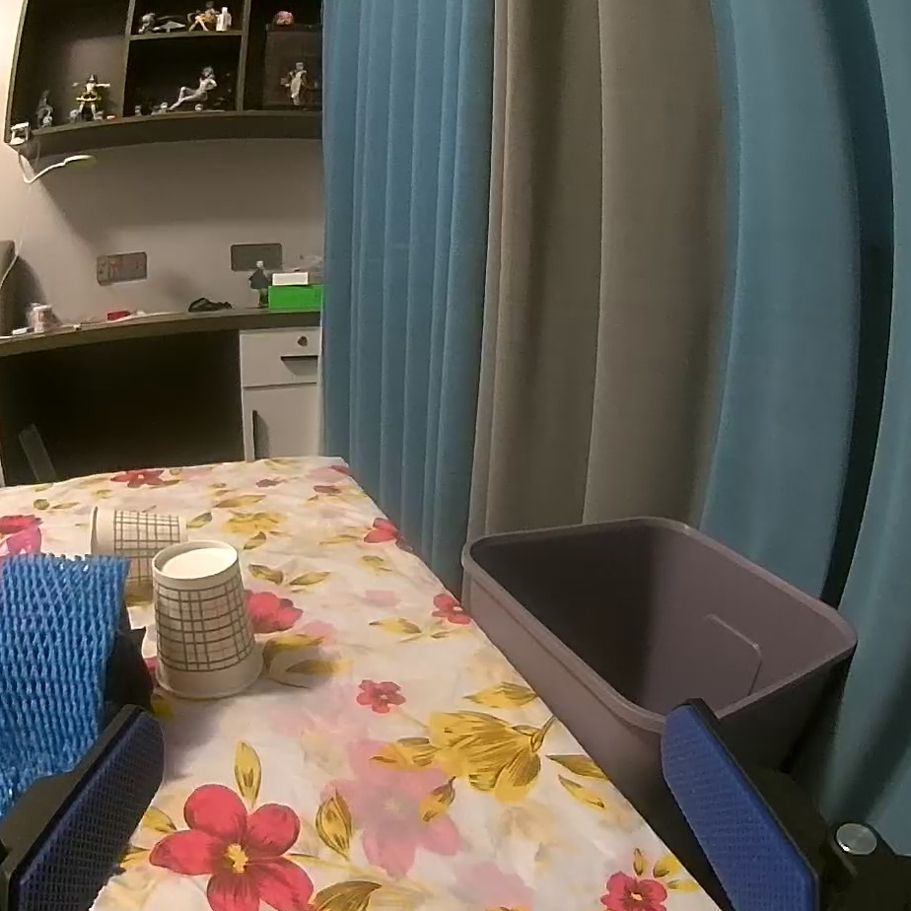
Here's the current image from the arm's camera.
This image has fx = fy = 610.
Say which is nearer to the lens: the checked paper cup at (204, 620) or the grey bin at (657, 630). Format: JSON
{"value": "checked paper cup"}

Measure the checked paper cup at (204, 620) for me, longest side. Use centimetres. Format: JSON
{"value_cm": 9.4}

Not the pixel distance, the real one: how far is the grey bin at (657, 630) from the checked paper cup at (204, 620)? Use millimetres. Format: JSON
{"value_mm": 398}

